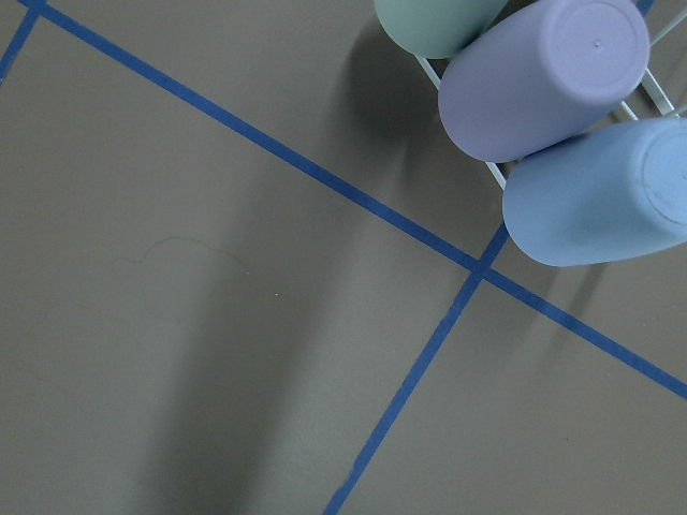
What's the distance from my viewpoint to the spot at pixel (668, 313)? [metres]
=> 0.369 m
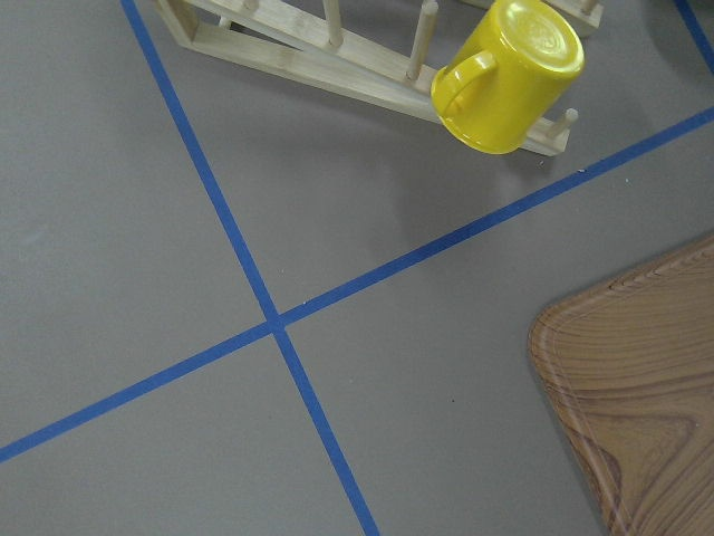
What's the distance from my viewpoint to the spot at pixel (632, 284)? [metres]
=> 0.382 m
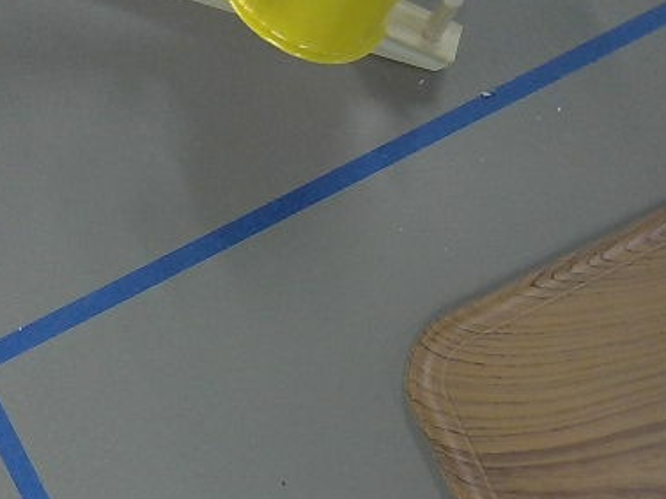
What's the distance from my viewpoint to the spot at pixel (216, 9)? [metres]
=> 0.382 m
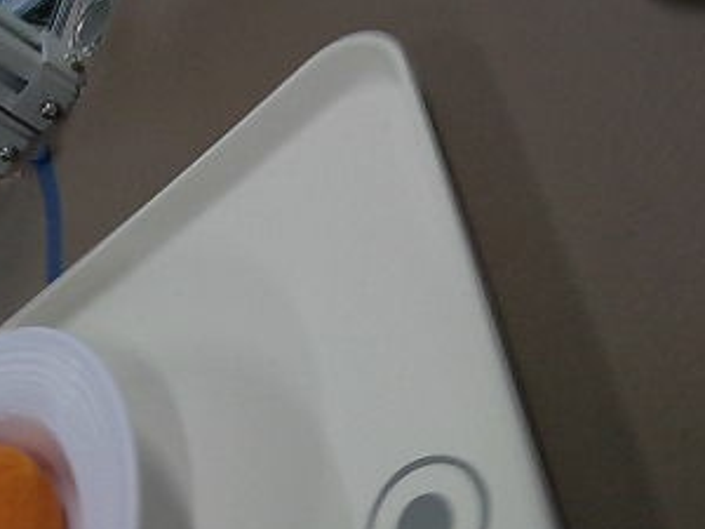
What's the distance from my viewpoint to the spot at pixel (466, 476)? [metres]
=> 0.259 m
